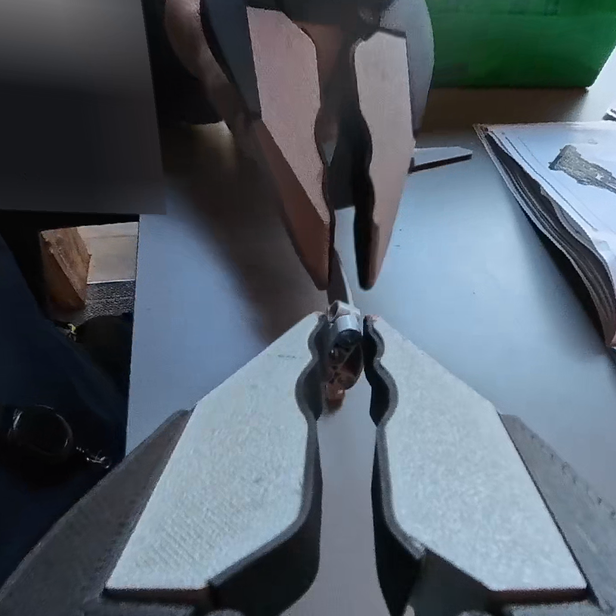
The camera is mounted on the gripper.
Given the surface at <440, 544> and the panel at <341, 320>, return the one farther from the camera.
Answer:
panel at <341, 320>
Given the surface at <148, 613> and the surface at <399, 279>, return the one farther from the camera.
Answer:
surface at <399, 279>
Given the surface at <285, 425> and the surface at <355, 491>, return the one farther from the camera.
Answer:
surface at <355, 491>
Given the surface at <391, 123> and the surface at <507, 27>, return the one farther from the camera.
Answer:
surface at <507, 27>
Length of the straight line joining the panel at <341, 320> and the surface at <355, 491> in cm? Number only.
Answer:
7.3
